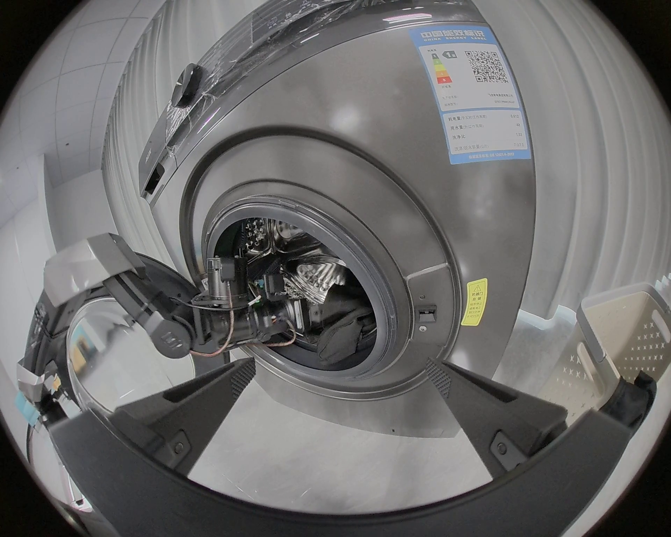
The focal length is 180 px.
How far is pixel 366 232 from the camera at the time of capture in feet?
0.528

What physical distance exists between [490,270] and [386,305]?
0.347 feet

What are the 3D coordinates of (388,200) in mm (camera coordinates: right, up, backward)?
(42, 54, -137)

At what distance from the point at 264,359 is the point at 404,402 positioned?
0.317 m

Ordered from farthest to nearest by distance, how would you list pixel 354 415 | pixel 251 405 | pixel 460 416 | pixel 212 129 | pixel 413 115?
pixel 251 405
pixel 354 415
pixel 212 129
pixel 413 115
pixel 460 416

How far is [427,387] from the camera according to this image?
22.4 centimetres

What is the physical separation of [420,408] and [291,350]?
0.924 ft

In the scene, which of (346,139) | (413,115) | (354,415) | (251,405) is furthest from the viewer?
(251,405)

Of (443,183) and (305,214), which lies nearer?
(443,183)

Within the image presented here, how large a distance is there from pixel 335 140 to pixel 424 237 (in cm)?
10.5

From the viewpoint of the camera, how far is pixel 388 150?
114 millimetres

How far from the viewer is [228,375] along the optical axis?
0.069 meters

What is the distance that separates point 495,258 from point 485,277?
0.062 feet

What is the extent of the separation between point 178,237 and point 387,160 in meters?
0.365

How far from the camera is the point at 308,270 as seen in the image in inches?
23.77

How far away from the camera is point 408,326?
7.50 inches

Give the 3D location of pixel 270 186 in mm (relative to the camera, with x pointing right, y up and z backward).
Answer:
(-67, 84, -170)

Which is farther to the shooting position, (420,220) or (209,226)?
(209,226)

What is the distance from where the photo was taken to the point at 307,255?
562 millimetres

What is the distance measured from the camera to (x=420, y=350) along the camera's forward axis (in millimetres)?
201

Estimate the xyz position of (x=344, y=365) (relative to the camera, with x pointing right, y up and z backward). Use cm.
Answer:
(1.4, -17.0, -29.4)

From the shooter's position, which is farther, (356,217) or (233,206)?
(233,206)

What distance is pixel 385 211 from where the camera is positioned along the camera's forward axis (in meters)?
0.143
